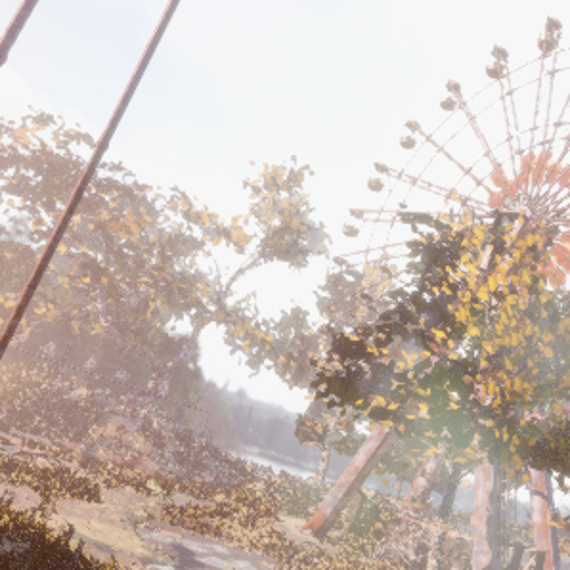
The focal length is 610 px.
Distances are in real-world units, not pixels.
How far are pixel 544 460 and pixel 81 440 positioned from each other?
144 feet

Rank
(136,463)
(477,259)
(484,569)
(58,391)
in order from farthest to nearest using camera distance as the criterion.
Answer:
(58,391) > (136,463) > (484,569) > (477,259)

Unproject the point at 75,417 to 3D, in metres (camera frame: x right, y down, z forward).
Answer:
(-17.80, 12.01, 58.17)

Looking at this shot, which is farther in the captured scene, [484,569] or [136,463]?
[136,463]

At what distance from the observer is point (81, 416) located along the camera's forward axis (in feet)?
192

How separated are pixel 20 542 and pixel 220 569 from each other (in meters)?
10.6

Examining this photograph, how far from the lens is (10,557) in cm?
1750

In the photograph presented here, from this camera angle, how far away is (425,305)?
2341 cm

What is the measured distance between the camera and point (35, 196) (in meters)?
57.8

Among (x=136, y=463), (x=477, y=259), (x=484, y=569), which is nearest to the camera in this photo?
(x=477, y=259)

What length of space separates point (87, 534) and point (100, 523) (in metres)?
2.62

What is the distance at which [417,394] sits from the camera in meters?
24.9

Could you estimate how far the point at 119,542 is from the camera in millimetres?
25544

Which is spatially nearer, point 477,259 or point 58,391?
point 477,259

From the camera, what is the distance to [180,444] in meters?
62.7

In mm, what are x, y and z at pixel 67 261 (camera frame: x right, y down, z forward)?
(-26308, -2670, 84317)

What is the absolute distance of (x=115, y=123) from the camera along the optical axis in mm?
11366

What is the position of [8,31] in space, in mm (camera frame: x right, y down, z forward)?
(-3687, -3482, 9579)

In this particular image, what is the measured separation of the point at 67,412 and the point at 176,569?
1433 inches

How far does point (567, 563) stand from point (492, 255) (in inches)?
1984

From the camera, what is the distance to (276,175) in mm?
72890

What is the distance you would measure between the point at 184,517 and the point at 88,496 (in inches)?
258

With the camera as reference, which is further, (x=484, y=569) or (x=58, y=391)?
(x=58, y=391)
